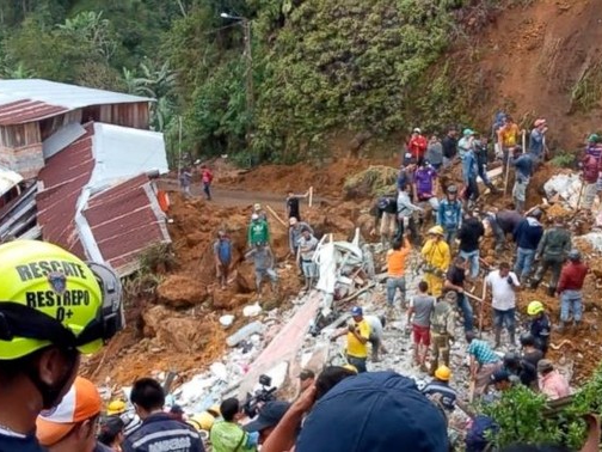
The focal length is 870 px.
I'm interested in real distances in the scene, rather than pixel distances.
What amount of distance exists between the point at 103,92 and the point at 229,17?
5229 millimetres

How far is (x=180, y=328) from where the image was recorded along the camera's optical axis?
15354 millimetres

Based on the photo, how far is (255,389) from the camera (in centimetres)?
1230

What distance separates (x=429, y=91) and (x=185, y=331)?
10.4 metres

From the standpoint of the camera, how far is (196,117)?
27.4m

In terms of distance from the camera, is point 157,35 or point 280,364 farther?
point 157,35

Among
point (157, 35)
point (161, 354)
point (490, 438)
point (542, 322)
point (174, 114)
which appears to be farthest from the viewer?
point (157, 35)

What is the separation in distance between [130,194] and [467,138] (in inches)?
287

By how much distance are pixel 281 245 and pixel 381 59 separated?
8174 millimetres

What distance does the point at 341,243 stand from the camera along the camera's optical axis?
49.4ft

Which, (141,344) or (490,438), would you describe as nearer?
(490,438)

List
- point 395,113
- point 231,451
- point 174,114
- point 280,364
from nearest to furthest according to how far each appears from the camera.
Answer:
point 231,451, point 280,364, point 395,113, point 174,114

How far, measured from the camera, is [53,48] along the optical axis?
33.2m

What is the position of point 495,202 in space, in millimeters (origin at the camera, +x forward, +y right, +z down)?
(16631, 3745, -449)

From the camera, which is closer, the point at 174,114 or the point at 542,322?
the point at 542,322

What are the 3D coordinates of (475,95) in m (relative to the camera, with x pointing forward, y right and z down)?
(21.87, 4.44, -3.32)

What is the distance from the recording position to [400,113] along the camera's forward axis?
22583mm

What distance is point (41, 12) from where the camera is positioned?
1607 inches

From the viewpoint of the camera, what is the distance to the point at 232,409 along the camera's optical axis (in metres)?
6.08

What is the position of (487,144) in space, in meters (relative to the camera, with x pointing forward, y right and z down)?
(20.23, 4.38, -1.92)

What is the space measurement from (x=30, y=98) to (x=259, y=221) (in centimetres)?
877

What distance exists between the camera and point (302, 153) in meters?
24.3

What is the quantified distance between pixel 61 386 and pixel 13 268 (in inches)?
14.0
